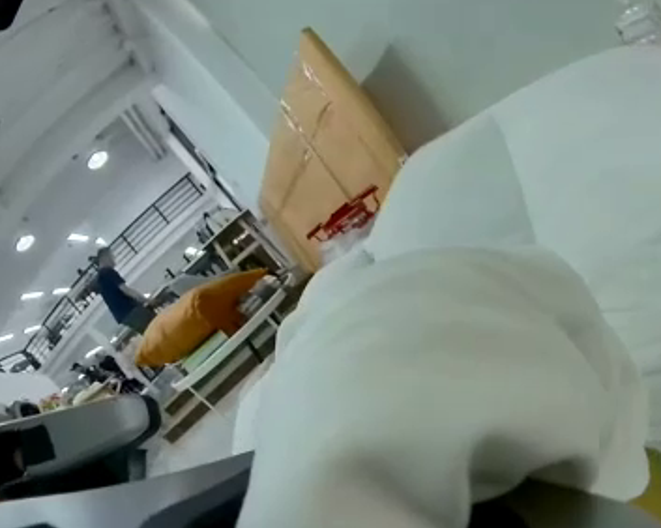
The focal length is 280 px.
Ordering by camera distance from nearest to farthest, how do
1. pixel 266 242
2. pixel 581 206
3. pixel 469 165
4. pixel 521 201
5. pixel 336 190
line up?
pixel 581 206 < pixel 521 201 < pixel 469 165 < pixel 336 190 < pixel 266 242

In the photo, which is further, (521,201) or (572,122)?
(521,201)

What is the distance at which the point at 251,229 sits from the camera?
2.913 m

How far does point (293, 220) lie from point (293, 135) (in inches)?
38.26

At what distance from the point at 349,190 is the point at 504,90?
0.664 metres

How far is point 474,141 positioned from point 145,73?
3425 millimetres

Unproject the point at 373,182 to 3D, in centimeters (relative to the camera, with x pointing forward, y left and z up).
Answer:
(98.2, -15.0, 28.7)

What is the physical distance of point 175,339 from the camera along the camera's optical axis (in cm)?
82.3

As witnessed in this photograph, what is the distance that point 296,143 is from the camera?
125.0cm

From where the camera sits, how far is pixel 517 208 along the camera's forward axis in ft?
0.864

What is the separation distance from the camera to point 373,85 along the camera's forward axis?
3.250 ft

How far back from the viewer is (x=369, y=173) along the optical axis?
3.162 feet

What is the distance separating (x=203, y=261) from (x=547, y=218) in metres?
3.360

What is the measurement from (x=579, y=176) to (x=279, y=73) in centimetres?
158.8

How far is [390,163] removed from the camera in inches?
32.96

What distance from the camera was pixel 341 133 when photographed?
0.936 m

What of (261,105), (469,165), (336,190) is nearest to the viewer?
(469,165)

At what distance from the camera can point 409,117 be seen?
3.209 feet

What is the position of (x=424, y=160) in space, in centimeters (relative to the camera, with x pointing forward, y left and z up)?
(37.0, -12.6, 14.3)

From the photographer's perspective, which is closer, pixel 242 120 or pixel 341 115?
pixel 341 115

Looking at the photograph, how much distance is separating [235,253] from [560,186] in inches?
117.20

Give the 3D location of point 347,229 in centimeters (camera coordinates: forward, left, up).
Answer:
(75.9, -4.5, 9.3)

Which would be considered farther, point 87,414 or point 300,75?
point 300,75
